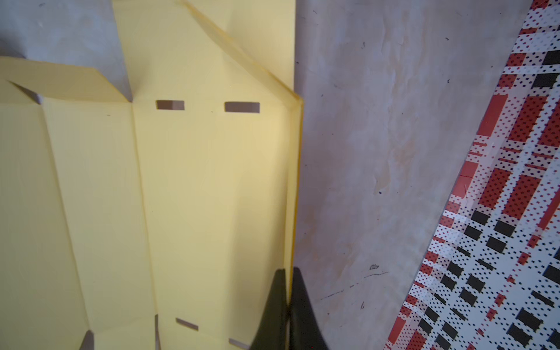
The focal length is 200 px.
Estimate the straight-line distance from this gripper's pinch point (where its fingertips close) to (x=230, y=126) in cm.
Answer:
8.2

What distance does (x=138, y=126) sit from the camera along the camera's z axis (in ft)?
0.399

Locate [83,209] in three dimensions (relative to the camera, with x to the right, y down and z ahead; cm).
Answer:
(-12.2, 2.2, 11.9)

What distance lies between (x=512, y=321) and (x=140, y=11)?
0.592 metres

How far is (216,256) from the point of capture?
13.6cm

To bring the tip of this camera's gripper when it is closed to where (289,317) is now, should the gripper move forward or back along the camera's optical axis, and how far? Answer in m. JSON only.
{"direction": "back", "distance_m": 0.022}

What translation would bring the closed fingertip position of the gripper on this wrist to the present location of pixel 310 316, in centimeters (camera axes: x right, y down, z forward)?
(1.0, -0.4, -2.8)

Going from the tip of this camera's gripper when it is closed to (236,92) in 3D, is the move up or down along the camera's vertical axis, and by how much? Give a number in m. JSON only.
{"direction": "up", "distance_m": 0.090}

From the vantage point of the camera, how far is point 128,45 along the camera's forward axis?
0.108 meters

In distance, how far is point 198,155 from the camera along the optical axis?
0.122m

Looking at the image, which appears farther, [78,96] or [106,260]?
[106,260]

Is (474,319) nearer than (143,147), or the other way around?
(143,147)

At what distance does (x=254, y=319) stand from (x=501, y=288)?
17.77 inches

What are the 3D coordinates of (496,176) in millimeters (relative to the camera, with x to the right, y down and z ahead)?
(380, 10, 350)

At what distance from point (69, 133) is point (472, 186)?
0.552m

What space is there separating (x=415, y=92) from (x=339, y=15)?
0.431 feet

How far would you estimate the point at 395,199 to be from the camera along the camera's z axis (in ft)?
0.909

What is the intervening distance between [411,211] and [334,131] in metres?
0.211

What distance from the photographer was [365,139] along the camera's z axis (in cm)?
21.5

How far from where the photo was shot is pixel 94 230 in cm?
12.5

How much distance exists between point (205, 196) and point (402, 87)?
0.226 metres

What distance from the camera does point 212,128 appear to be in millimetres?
116

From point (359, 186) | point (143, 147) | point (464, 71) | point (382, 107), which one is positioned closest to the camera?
point (143, 147)

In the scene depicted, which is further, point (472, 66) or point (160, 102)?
point (472, 66)

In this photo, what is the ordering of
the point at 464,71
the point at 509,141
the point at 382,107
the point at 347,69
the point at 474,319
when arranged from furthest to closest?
the point at 474,319 → the point at 509,141 → the point at 464,71 → the point at 382,107 → the point at 347,69

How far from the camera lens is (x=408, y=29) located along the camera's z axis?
7.70 inches

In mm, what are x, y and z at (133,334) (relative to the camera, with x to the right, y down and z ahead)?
(-114, 116, 148)
